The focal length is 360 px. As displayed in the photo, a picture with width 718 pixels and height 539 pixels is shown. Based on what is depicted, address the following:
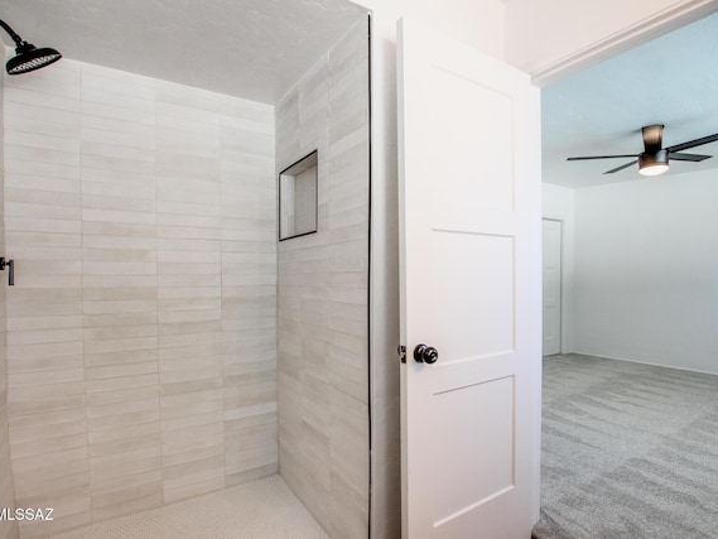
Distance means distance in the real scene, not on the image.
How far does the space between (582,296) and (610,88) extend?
3800mm

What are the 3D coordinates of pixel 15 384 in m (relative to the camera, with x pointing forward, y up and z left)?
(1.61, -0.53, 1.57)

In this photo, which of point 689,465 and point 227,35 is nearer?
point 227,35

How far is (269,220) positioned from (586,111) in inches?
103

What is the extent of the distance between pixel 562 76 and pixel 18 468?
9.93ft

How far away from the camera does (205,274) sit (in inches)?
79.5

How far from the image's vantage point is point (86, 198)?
1742mm

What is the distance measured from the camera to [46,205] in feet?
5.45

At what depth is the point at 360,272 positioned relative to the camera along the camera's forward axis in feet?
4.82

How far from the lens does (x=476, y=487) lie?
145cm

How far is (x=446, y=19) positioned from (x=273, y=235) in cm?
141

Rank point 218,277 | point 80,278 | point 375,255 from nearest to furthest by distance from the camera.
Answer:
1. point 375,255
2. point 80,278
3. point 218,277

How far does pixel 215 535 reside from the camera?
169 cm

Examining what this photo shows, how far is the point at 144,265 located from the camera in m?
1.87

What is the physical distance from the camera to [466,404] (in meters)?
1.41

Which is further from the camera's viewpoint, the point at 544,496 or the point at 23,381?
the point at 544,496

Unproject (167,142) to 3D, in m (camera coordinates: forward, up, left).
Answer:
(1.93, 0.69, 1.04)

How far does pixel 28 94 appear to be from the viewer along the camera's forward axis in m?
1.63

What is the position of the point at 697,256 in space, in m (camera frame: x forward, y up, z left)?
(4.61, 0.16, -4.14)

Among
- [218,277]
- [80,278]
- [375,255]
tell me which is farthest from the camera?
[218,277]

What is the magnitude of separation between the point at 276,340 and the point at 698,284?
5251 mm

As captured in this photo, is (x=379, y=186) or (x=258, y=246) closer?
(x=379, y=186)

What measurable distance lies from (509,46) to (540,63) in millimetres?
230
